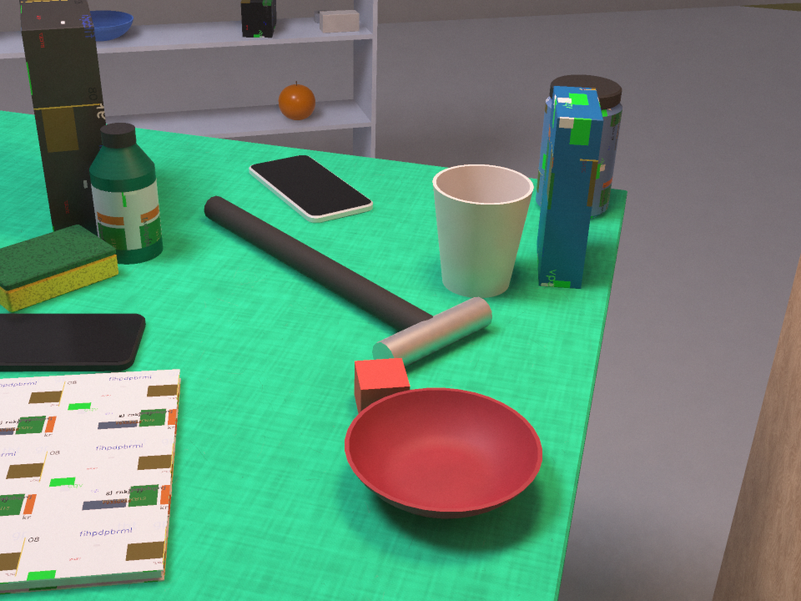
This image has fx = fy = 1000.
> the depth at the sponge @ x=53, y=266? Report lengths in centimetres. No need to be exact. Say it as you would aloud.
Eighty-six centimetres
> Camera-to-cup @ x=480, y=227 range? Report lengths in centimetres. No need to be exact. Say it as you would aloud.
Eighty-five centimetres
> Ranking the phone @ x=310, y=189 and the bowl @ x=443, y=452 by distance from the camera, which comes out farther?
The phone
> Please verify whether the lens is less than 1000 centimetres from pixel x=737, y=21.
Yep
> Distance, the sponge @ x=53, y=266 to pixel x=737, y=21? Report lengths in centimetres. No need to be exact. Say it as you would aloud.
Four hundred fifty-three centimetres
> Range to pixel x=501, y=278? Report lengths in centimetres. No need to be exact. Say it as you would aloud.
Eighty-nine centimetres
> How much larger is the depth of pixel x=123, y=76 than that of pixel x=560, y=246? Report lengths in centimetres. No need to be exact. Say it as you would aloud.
Two hundred eighty-nine centimetres
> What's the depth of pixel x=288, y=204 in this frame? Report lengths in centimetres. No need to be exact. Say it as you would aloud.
One hundred five centimetres
